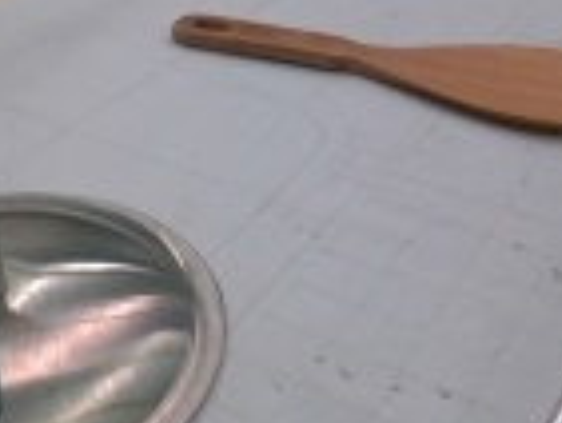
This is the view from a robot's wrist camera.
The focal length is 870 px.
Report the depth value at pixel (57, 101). about 39.2 cm
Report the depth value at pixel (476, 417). about 24.9 cm
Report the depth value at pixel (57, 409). about 24.6 cm
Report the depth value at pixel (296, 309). about 28.6 cm
